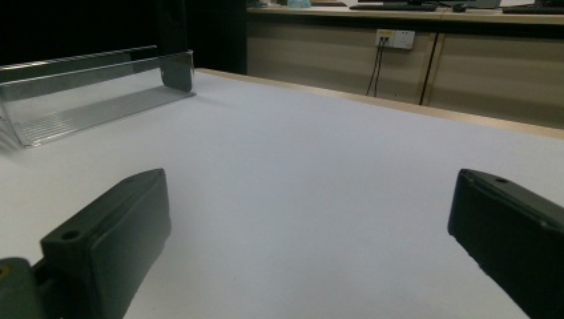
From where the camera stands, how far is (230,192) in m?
0.26

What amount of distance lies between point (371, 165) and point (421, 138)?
9.7 centimetres

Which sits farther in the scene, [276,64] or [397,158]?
[276,64]

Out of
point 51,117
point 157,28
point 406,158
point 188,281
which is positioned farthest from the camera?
point 157,28

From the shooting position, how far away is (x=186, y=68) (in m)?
0.46

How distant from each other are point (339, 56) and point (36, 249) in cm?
156.6

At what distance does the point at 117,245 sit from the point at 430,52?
1.56 meters

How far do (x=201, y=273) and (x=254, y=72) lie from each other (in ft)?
5.92

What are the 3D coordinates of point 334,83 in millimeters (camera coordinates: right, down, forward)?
(301, -431, 1637)

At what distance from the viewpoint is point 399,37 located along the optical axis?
1.36 metres

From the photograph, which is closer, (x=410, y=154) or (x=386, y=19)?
(x=410, y=154)

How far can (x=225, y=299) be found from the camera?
0.551 ft

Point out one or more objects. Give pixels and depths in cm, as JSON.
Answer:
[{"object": "bin", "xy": [85, 93], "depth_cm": 35.6}]

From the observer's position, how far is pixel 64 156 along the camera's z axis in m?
0.31

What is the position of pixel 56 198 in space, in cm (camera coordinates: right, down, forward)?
(-19.5, 3.4, 24.8)

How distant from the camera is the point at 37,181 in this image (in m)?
0.27

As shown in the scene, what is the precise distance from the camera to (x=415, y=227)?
216mm

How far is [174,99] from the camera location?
18.31 inches
